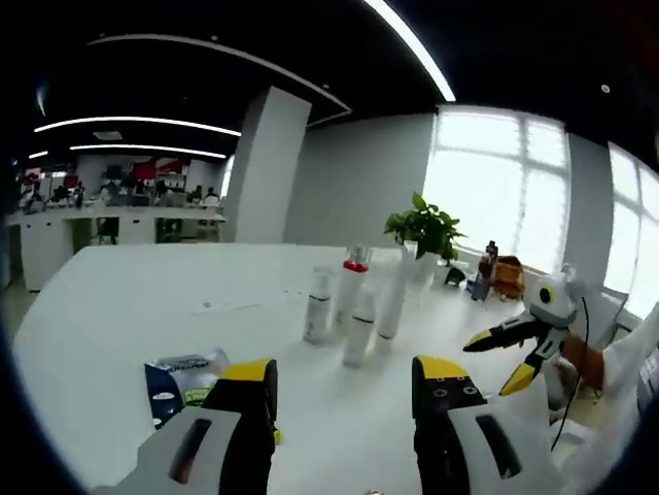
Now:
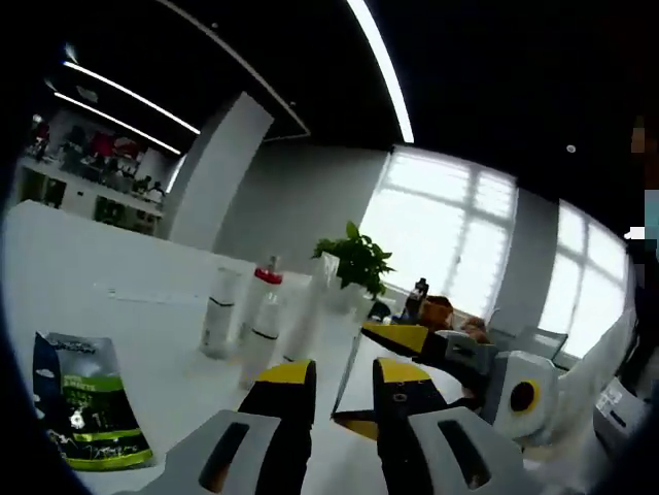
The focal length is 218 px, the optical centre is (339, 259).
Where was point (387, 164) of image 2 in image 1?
[435, 126]
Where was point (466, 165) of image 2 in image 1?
[515, 115]
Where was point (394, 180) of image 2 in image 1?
[446, 142]
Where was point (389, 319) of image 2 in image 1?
[465, 283]
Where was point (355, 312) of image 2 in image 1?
[432, 281]
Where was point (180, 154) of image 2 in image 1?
[226, 157]
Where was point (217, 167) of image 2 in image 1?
[269, 162]
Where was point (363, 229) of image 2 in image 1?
[427, 197]
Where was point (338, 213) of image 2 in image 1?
[398, 183]
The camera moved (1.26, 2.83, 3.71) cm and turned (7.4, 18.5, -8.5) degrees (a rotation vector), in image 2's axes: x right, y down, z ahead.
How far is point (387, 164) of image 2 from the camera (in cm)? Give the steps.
Same point in image 1: (435, 126)
Lens distortion: too large to triangulate
Depth: about 249.4 cm
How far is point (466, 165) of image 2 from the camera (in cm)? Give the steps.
Same point in image 1: (515, 115)
Lens distortion: too large to triangulate
Depth: about 212.5 cm
